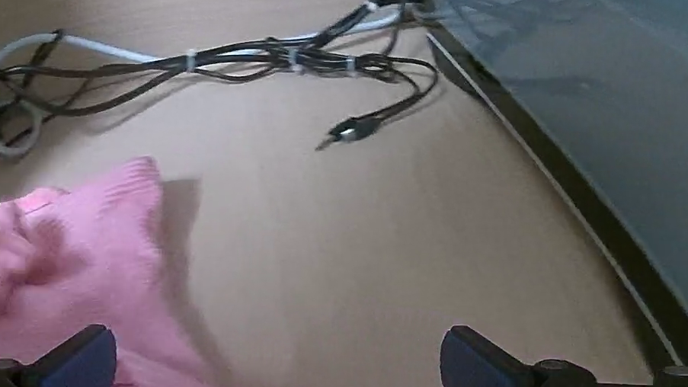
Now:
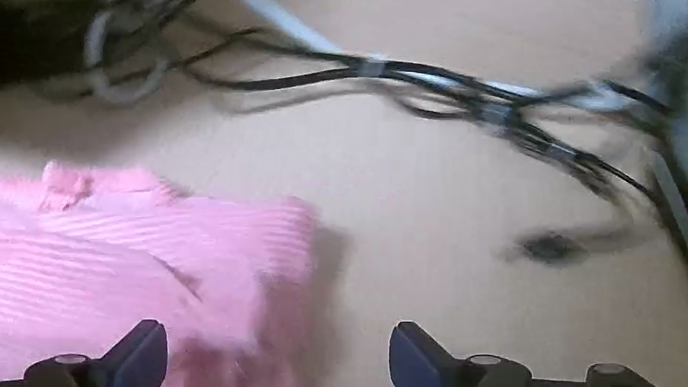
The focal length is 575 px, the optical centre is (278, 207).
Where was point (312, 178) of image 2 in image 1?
[167, 151]
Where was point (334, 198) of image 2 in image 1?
[185, 158]
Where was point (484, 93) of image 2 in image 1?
[283, 47]
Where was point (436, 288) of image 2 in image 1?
[270, 185]
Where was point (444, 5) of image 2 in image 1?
out of view
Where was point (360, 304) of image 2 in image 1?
[217, 213]
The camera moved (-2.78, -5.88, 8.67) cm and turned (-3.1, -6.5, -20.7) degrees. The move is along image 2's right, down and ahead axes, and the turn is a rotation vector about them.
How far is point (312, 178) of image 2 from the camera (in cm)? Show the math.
In image 1: (167, 151)
Lens distortion: small
Without the rotation = (167, 151) rotated by (3.1, 6.5, 20.7) degrees = (264, 97)
Parallax in y = 97 - 178 = -81 px
Pixels from centre = 97 - 207 = -110 px
Depth = (focal length * move down - pixels from centre * move ahead) / parallax = (575 * (-5.88) - (-110) * 8.67) / (-81) = (-3381 - (-953.7)) / (-81) = -2427.3 / (-81) = 30.0 cm
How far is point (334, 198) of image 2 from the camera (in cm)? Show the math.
In image 1: (185, 158)
Lens distortion: small
Without the rotation = (185, 158) rotated by (3.1, 6.5, 20.7) degrees = (278, 110)
Parallax in y = 110 - 198 = -88 px
Pixels from centre = 110 - 207 = -97 px
Depth = (focal length * move down - pixels from centre * move ahead) / parallax = (575 * (-5.88) - (-97) * 8.67) / (-88) = (-3381 - (-840.99)) / (-88) = -2540.01 / (-88) = 28.9 cm
